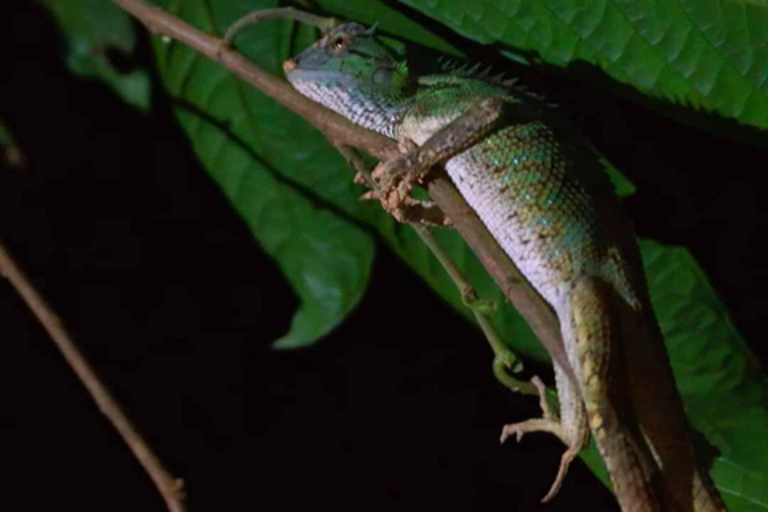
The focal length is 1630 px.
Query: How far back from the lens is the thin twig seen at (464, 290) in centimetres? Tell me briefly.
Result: Depth: 31.5cm.
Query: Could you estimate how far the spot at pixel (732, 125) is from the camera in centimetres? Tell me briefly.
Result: Looks like 33.0cm.
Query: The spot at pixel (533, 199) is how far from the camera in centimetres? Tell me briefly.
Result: Depth: 33.6cm.
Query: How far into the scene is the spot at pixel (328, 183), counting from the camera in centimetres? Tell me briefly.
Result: Roughly 36.6cm from the viewpoint.
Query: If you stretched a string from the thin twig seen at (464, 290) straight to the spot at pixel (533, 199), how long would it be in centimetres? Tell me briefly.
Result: Approximately 3.2cm.
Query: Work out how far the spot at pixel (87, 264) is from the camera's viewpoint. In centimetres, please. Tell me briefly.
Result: 41.8cm, roughly.
